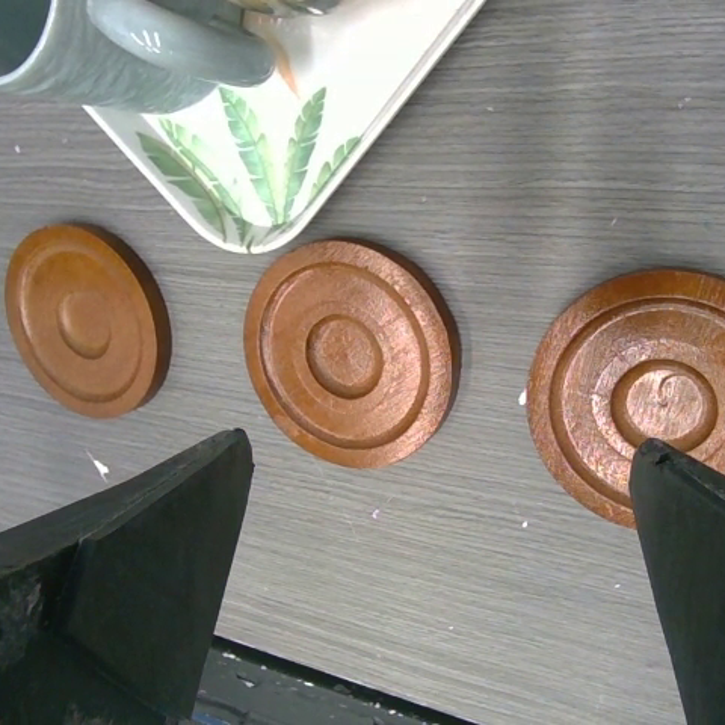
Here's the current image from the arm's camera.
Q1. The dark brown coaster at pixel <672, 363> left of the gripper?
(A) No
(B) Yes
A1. (A) No

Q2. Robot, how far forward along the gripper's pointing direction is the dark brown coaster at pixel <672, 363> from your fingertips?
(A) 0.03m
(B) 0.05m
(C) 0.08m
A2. (C) 0.08m

